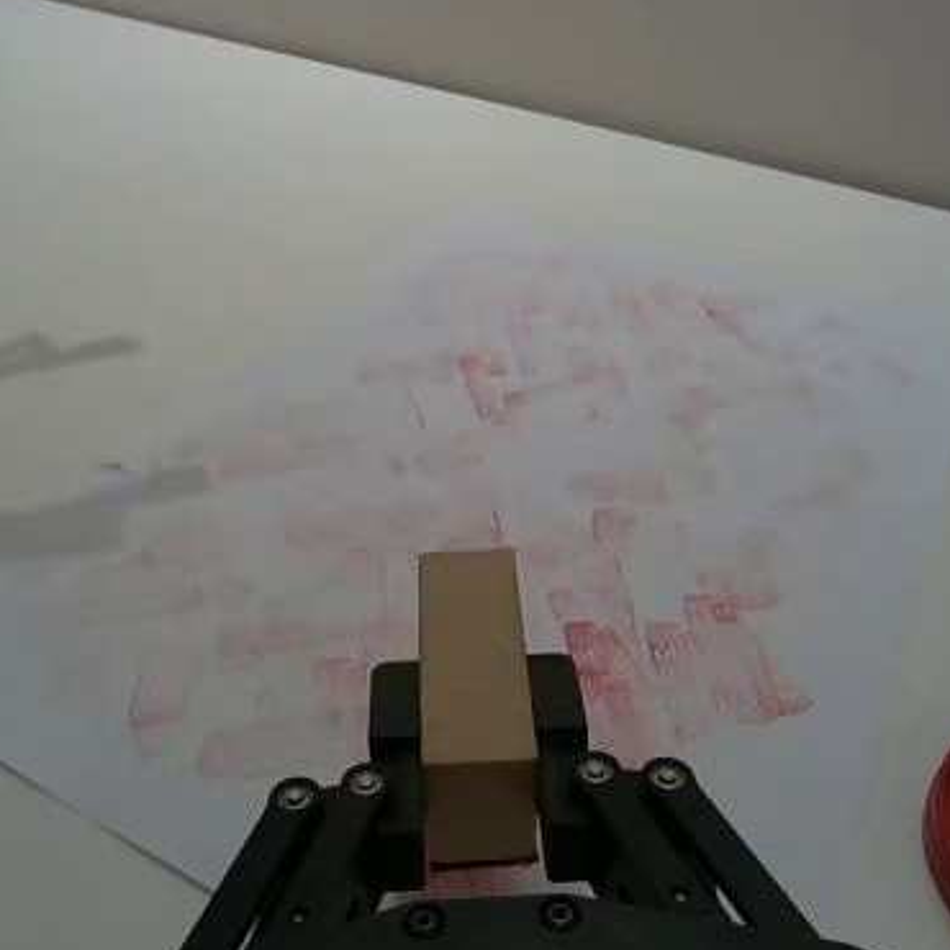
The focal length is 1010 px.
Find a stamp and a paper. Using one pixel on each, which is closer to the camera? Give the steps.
Stamp: pixel (473, 689), depth ≈ 15.8 cm
Paper: pixel (604, 458), depth ≈ 28.9 cm
Compare the depths: 15.8 < 28.9
Closer: stamp
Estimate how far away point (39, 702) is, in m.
0.210
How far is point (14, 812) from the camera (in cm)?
18.9
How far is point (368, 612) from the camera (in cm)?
23.4
